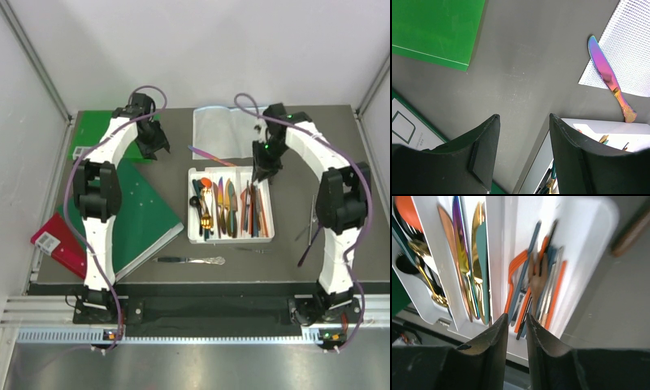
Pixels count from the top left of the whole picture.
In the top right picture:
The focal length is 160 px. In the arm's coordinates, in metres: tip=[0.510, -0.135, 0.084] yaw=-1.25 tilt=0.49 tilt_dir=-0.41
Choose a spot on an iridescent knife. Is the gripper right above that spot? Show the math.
Iridescent knife: at (607, 77)
Spot straight below the gripper: (508, 90)
Offset right in the picture ≈ 0.151 m
Offset up in the picture ≈ 0.000 m
Picture right, in the arm's axes = (cos(yaw), sin(yaw)) = (cos(-1.25), sin(-1.25)) = (0.315, -0.949)
Picture up, in the arm's axes = (-sin(yaw), cos(yaw)) = (0.949, 0.315)
Move = offset right × picture right + offset up × picture up = 0.151 × (0.315, -0.949) + 0.000 × (0.949, 0.315) = (0.048, -0.143) m
Goal = tip + move = (0.510, -0.135) + (0.048, -0.143) = (0.558, -0.278) m
Distance to move = √(0.048² + (-0.143)²) = 0.151 m
Lined up (within 0.02 m)? 0.151 ≥ 0.02, so no
